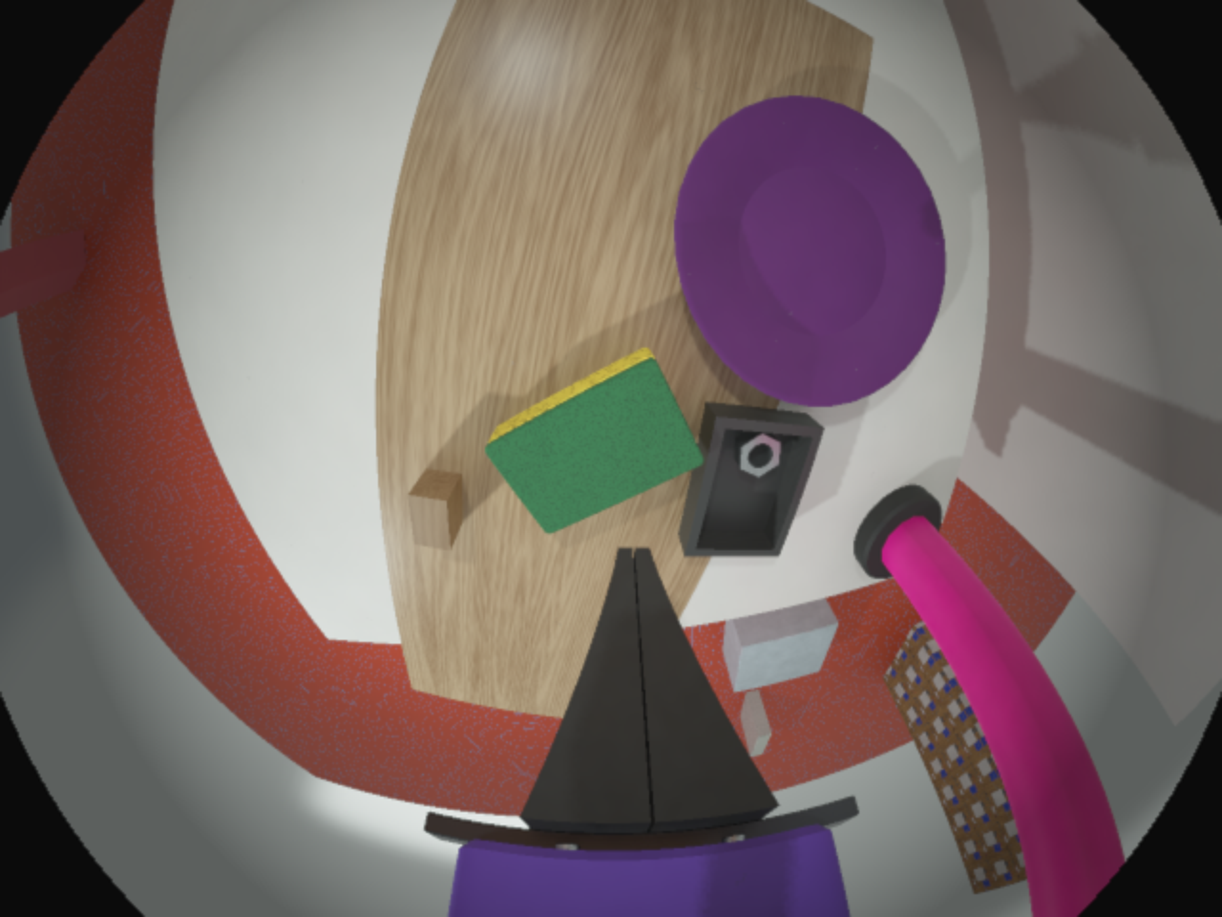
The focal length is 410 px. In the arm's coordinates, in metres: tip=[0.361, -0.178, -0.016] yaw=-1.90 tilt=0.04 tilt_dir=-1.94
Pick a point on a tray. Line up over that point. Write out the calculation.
Tray: pixel (739, 495)
Where the gripper would land: (622, 470)
Error right in the picture ≈ 0.083 m
Error up in the picture ≈ -0.038 m
Picture right, in the arm's axes = (cos(yaw), sin(yaw)) = (cos(-1.90), sin(-1.90)) = (-0.323, -0.946)
Picture up, in the arm's axes = (-sin(yaw), cos(yaw)) = (0.946, -0.323)
Move = error right × picture right + error up × picture up = 0.083 × (-0.323, -0.946) + (-0.038) × (0.946, -0.323) = (-0.063, -0.066) m
Target = tip + move = (0.361, -0.178) + (-0.063, -0.066) = (0.298, -0.244) m
Distance to move = √((-0.063)² + (-0.066)²) = 0.091 m
Lined up already (within 0.02 m)? 0.091 ≥ 0.02, so no
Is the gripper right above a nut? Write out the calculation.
Nut: pixel (762, 459)
Where the gripper would land: (622, 470)
Error right in the picture ≈ 0.091 m
Error up in the picture ≈ -0.007 m (measured in the arm's xy plane; from this camera angle, the point appears above the landing spot)
Picture right, in the arm's axes = (cos(yaw), sin(yaw)) = (cos(-1.90), sin(-1.90)) = (-0.323, -0.946)
Picture up, in the arm's axes = (-sin(yaw), cos(yaw)) = (0.946, -0.323)
Move = error right × picture right + error up × picture up = 0.091 × (-0.323, -0.946) + (-0.007) × (0.946, -0.323) = (-0.036, -0.084) m
Target = tip + move = (0.361, -0.178) + (-0.036, -0.084) = (0.325, -0.262) m
Distance to move = √((-0.036)² + (-0.084)²) = 0.091 m
Lined up (within 0.02 m)? 0.091 ≥ 0.02, so no
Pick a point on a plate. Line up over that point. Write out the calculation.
Plate: pixel (810, 251)
Where the gripper would land: (622, 470)
Error right in the picture ≈ 0.109 m
Error up in the picture ≈ 0.123 m
Picture right, in the arm's axes = (cos(yaw), sin(yaw)) = (cos(-1.90), sin(-1.90)) = (-0.323, -0.946)
Picture up, in the arm's axes = (-sin(yaw), cos(yaw)) = (0.946, -0.323)
Move = error right × picture right + error up × picture up = 0.109 × (-0.323, -0.946) + 0.123 × (0.946, -0.323) = (0.081, -0.143) m
Target = tip + move = (0.361, -0.178) + (0.081, -0.143) = (0.442, -0.321) m
Distance to move = √(0.081² + (-0.143)²) = 0.164 m
Lined up already (within 0.02 m)? 0.164 ≥ 0.02, so no
